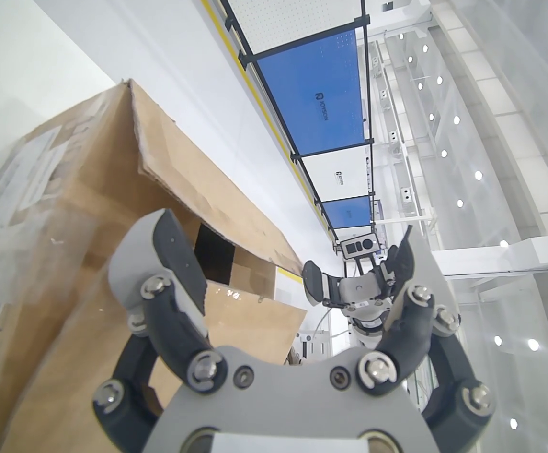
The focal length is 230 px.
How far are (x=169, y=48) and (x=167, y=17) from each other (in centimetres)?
20.3

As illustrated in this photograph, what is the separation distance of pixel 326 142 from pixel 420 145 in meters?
3.761

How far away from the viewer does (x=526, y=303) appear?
11.971 feet

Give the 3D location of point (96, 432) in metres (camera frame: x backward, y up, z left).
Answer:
(-0.134, -0.121, 0.105)

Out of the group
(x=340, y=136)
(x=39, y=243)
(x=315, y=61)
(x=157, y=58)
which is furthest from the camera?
(x=340, y=136)

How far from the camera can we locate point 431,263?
0.295 ft

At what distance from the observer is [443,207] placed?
203.59 inches

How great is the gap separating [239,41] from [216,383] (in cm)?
274.7

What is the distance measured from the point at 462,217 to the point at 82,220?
21.503 ft

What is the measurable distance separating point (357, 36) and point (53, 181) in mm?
2642

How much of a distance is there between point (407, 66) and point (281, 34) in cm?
487.0

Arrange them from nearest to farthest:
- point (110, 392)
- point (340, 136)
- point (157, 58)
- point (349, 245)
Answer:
1. point (110, 392)
2. point (349, 245)
3. point (157, 58)
4. point (340, 136)

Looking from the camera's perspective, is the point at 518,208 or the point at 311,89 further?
the point at 518,208

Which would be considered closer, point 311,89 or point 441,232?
point 311,89

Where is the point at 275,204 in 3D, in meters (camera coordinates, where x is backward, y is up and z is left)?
(-2.685, 0.257, -0.019)

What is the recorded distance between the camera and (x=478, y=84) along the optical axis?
346.9 cm

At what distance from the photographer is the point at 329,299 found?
0.322 metres

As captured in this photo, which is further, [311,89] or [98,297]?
[311,89]

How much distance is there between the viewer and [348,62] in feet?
6.931

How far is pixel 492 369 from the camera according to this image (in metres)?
4.286

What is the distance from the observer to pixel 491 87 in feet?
11.162

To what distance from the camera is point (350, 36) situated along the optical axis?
1.895 m

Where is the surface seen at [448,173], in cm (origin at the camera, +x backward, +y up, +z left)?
(-506.9, 125.6, -418.3)
